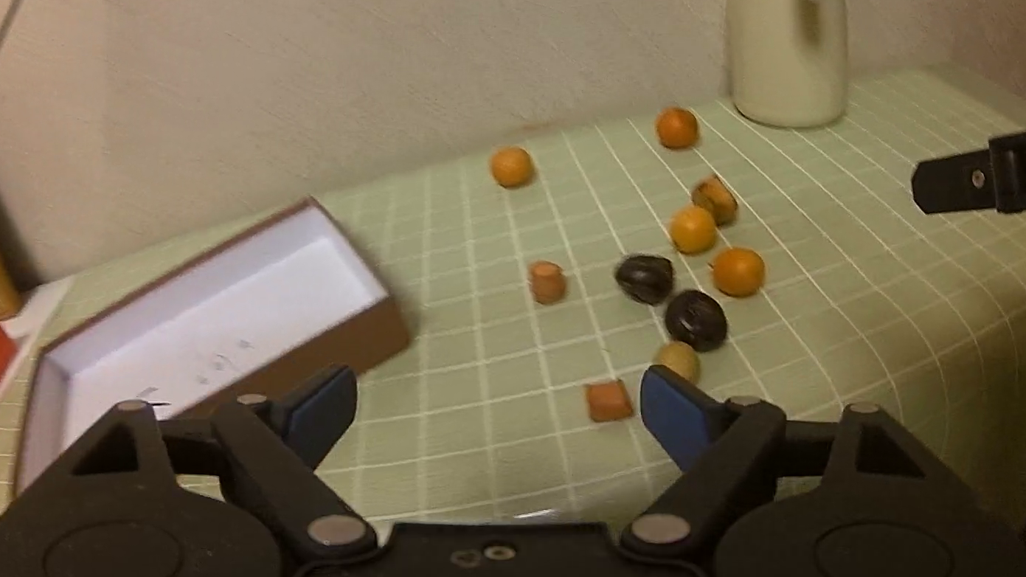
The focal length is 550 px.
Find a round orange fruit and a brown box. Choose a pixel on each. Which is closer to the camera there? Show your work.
Round orange fruit: at (692, 226), depth ~ 36.8 cm
Brown box: at (282, 302), depth ~ 44.0 cm
Compare the depths: 36.8 < 44.0
Closer: round orange fruit
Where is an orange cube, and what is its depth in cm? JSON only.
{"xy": [610, 403], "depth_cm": 27.1}
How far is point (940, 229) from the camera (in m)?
0.329
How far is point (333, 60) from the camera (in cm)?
55.5
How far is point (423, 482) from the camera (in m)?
0.269
